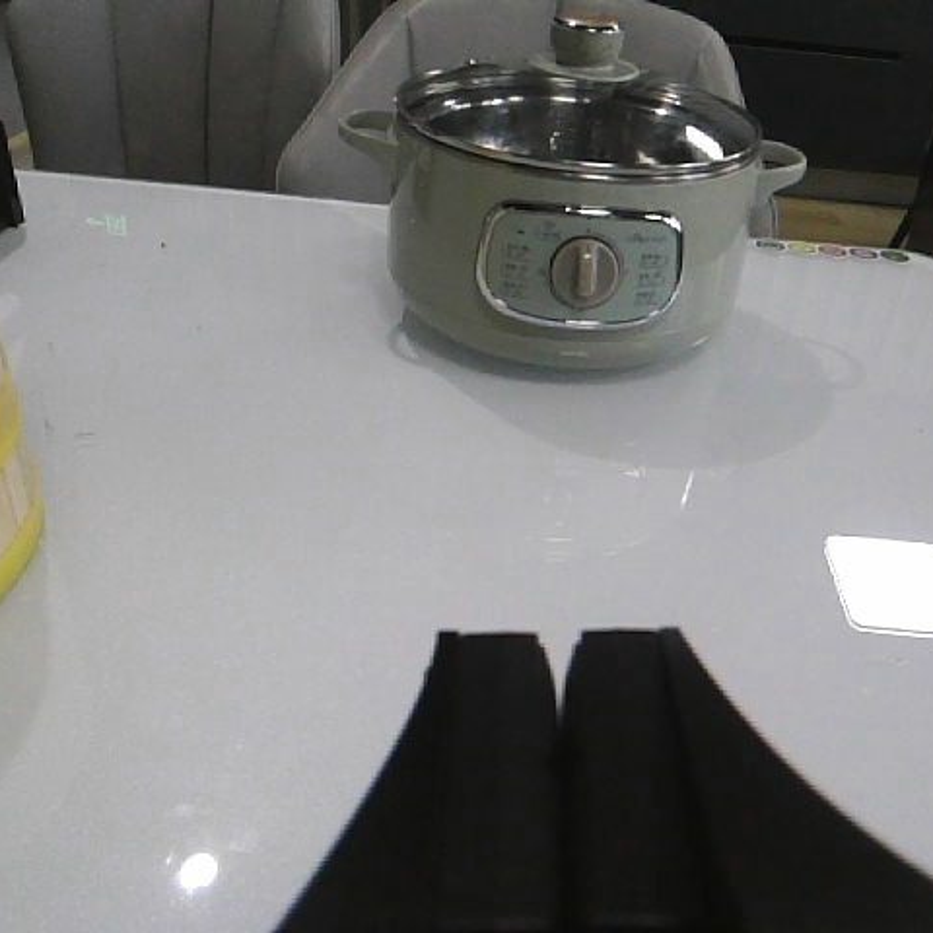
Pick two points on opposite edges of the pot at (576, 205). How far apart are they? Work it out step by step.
Actual span ≈ 18.4 cm
Edge pixels: (572, 69), (572, 368)
Span in pixels = 368 − 69 = 299 px
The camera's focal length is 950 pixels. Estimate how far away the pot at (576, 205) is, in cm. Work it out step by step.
Depth = focal length × actual span / span in pixels = 950 × 18.4 / 299 = 58.5 cm
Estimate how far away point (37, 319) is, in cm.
62.1
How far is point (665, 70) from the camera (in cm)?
95.5
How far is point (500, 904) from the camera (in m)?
0.075
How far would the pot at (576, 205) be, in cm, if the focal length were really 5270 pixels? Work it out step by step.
Depth = focal length × actual span / span in pixels = 5270 × 18.4 / 299 = 324.3 cm
